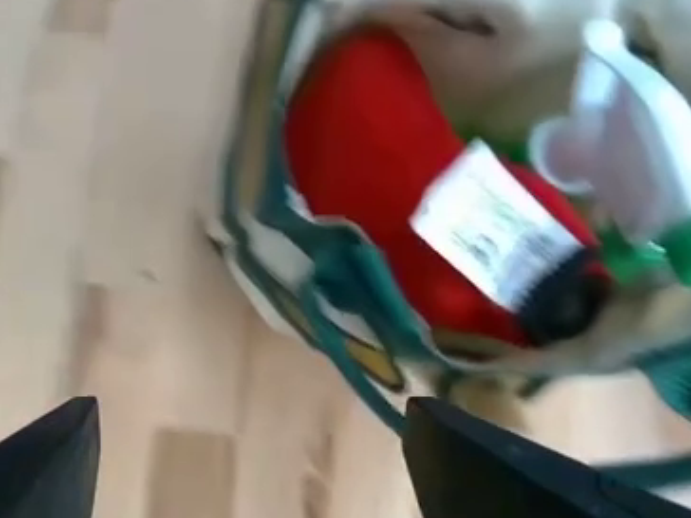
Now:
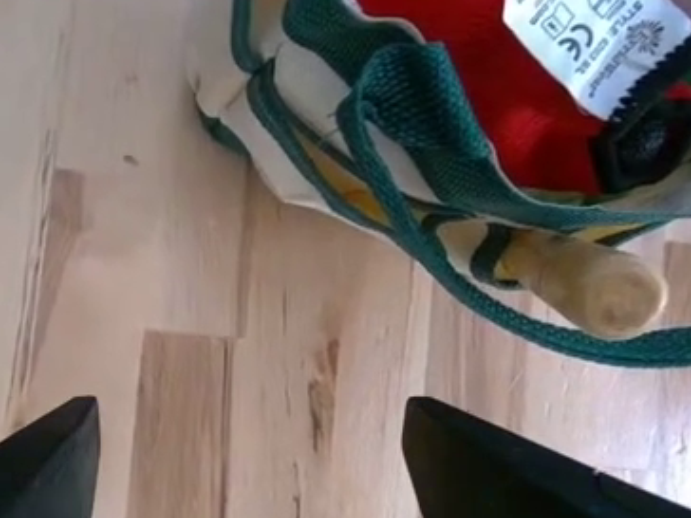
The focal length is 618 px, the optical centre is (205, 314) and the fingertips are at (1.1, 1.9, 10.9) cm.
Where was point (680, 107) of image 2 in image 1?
[589, 282]
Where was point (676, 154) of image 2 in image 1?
[590, 316]
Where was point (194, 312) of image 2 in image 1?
[200, 412]
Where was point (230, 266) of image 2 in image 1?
[233, 372]
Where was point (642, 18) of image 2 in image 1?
[537, 233]
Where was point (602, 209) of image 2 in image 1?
[510, 368]
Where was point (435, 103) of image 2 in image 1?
[372, 288]
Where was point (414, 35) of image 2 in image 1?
[355, 230]
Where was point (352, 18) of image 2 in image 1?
[301, 219]
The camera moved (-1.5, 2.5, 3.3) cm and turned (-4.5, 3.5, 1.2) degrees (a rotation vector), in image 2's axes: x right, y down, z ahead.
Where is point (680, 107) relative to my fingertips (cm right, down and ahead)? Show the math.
Same point in image 1: (589, 282)
Lens distortion: small
With the camera's turn undone = (589, 282) rotated by (4.5, -3.5, -1.2) degrees = (540, 228)
Disparity in x = 540 - 680 = -140 px
Pixels from centre = 540 - 205 = 335 px
Depth = (focal length * move right - pixels from centre * move ahead) / disparity = (618 * (-1.5) - 335 * 3.3) / (-140) = (-927 - 1105.5) / (-140) = -2032.5 / (-140) = 14.5 cm
Right of the camera: about 11.3 cm
Down from the camera: about -5.0 cm
From the fingertips = (right, down, depth) - fingertips = (11.3, -5.0, 14.5) - (1.1, 1.9, 10.9) = (10.2, -6.9, 3.6) cm
Is that point where the fingertips would close? no
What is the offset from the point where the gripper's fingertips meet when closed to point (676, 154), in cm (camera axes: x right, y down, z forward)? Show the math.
Same point in image 1: (590, 316)
Lens distortion: small
With the camera's turn undone = (590, 316) rotated by (4.5, -3.5, -1.2) degrees = (540, 261)
Disparity in x = 540 - 676 = -136 px
Pixels from centre = 540 - 205 = 335 px
Depth = (focal length * move right - pixels from centre * move ahead) / disparity = (618 * (-1.5) - 335 * 3.3) / (-136) = (-927 - 1105.5) / (-136) = -2032.5 / (-136) = 14.9 cm
Right of the camera: about 11.5 cm
Down from the camera: about -3.9 cm
From the fingertips = (right, down, depth) - fingertips = (11.5, -3.9, 14.9) - (1.1, 1.9, 10.9) = (10.4, -5.8, 4.0) cm
Is that point where the fingertips would close? no
